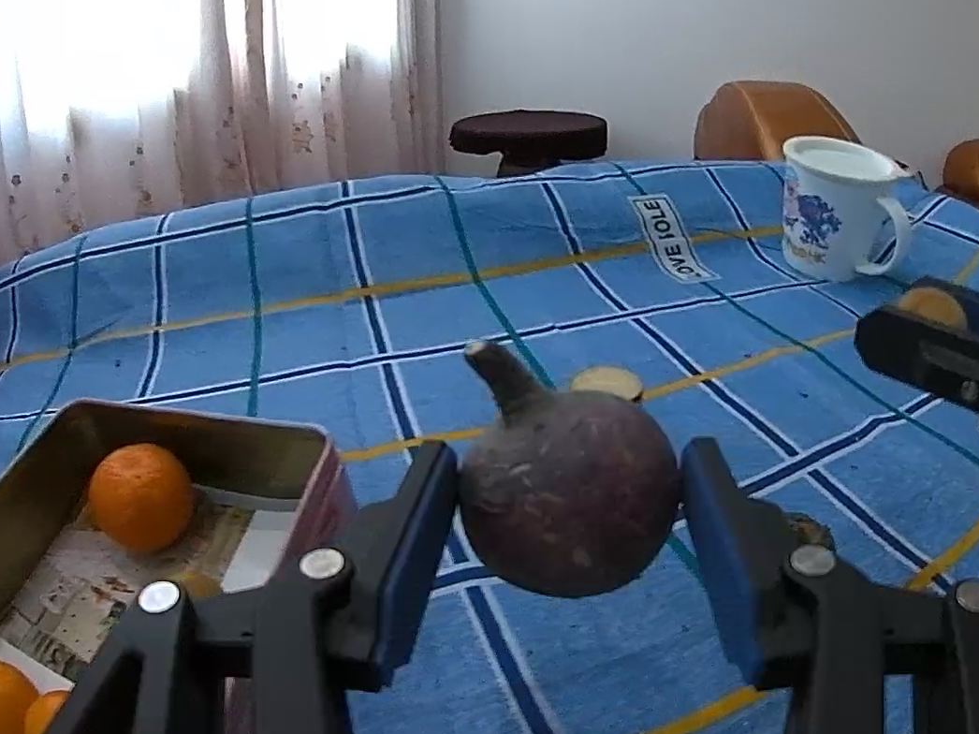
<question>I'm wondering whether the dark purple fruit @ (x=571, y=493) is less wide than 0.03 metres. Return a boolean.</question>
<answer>False</answer>
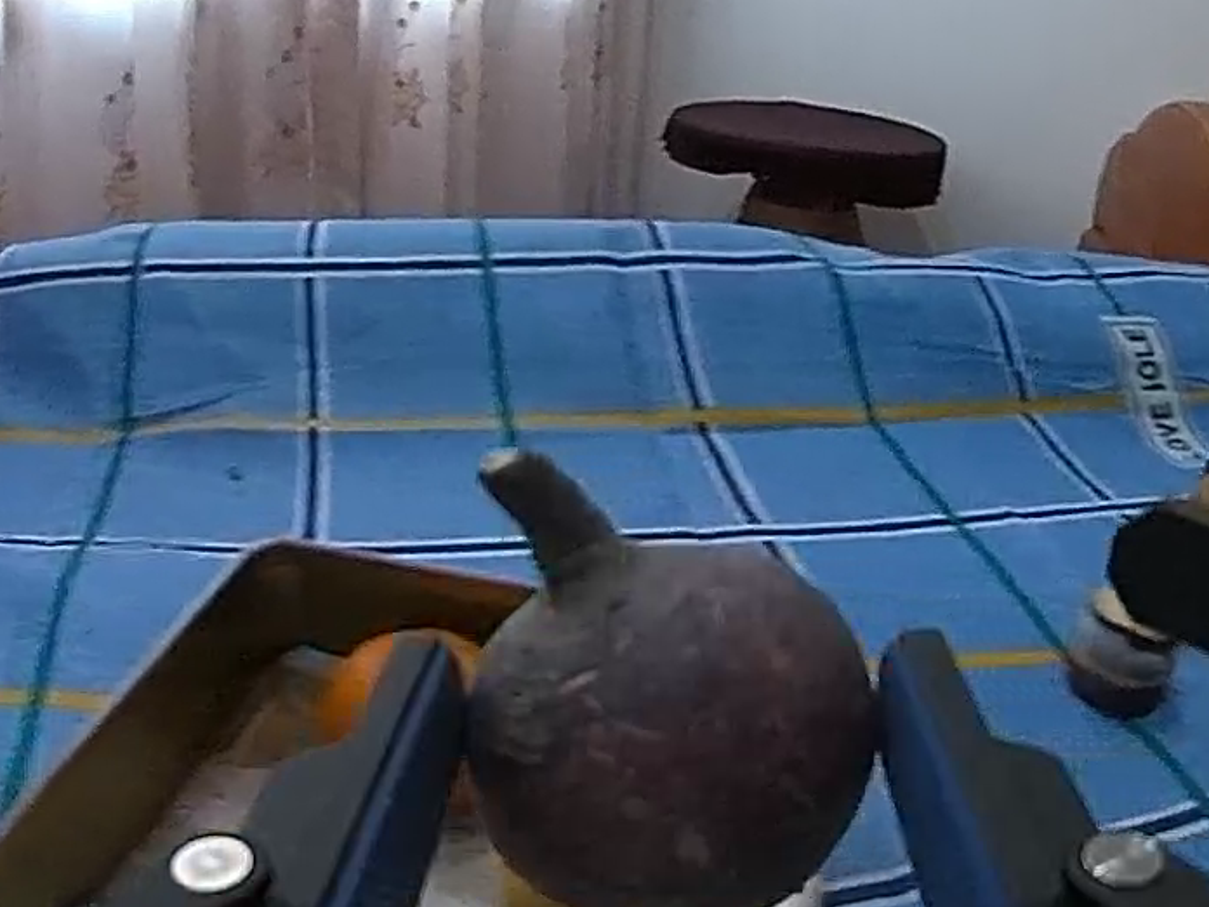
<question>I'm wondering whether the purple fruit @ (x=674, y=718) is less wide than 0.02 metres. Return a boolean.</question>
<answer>False</answer>
